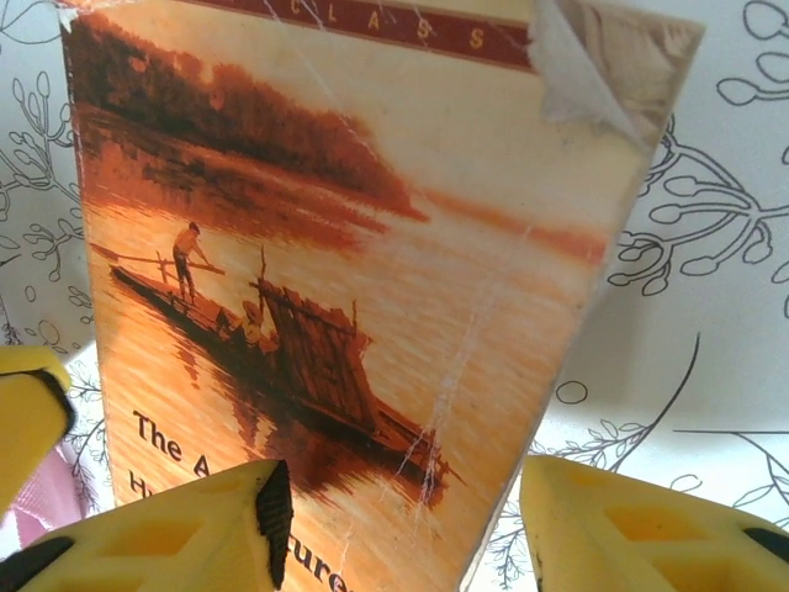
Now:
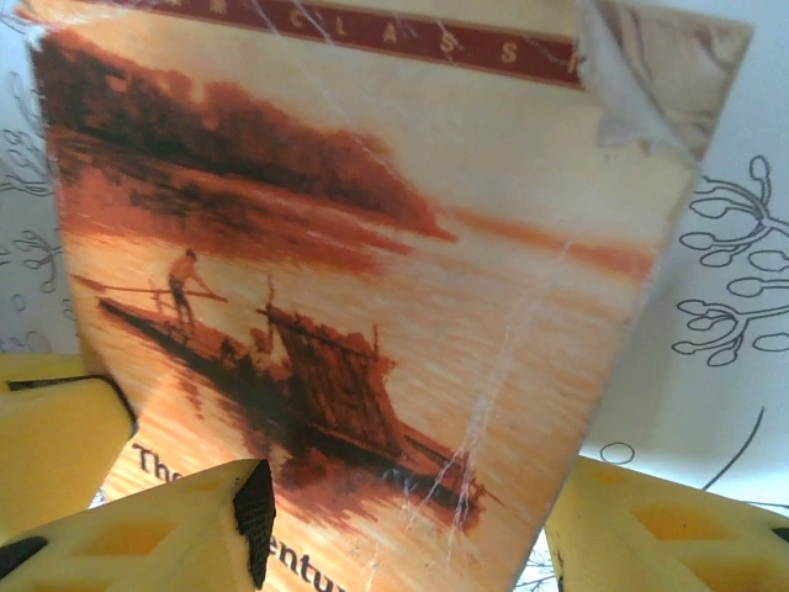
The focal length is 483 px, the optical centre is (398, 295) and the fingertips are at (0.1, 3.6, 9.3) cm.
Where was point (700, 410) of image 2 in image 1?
[641, 341]
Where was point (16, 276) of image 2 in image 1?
[27, 269]
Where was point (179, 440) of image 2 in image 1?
[175, 409]
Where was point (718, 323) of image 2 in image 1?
[646, 252]
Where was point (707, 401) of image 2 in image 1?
[646, 332]
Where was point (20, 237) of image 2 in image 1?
[28, 231]
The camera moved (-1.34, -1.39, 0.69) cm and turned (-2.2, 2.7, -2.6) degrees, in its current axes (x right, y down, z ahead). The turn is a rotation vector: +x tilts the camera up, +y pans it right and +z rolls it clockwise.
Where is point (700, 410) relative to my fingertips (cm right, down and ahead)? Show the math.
Match in image 1: (641, 341)
Lens distortion: small
Corrected for the turn = (641, 341) rotated by (2.2, -2.7, 2.6) degrees = (611, 332)
Disparity in x = 611 − 700 = -89 px
Pixels from centre = 611 − 398 = 213 px
Depth = (focal length × move right − pixels from centre × move ahead) / disparity = (483 × (-1.34) − 213 × 0.69) / (-89) = (-647.22 − 146.97) / (-89) = -794.19 / (-89) = 8.9 cm
Right of the camera = (x − centre x) × depth / focal length = (700 − 398) × 8.9 / 483 = 5.6 cm
Down from the camera = (y − centre y) × depth / focal length = (410 − 295) × 8.9 / 483 = 2.1 cm
From the fingertips = (right, down, depth) − fingertips = (5.6, 2.1, 8.9) − (0.1, 3.6, 9.3) = (5.5, -1.5, -0.4) cm
Between the fingers? no
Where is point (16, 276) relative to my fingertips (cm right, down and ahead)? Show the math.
Match in image 1: (27, 269)
Lens distortion: small
Corrected for the turn = (27, 269) rotated by (2.2, -2.7, 2.6) degrees = (-10, 231)
Disparity in y = 231 − 276 = -45 px
Pixels from centre = 231 − 295 = -64 px
Depth = (focal length × move down − pixels from centre × move ahead) / disparity = (483 × (-1.39) − (-64) × 0.69) / (-45) = (-671.37 − (-44.16)) / (-45) = -627.21 / (-45) = 13.9 cm
Right of the camera = (x − centre x) × depth / focal length = (16 − 398) × 13.9 / 483 = -11.0 cm
Down from the camera = (y − centre y) × depth / focal length = (276 − 295) × 13.9 / 483 = -0.5 cm
From the fingertips = (right, down, depth) − fingertips = (-11.0, -0.5, 13.9) − (0.1, 3.6, 9.3) = (-11.1, -4.1, 4.6) cm
Between the fingers? no
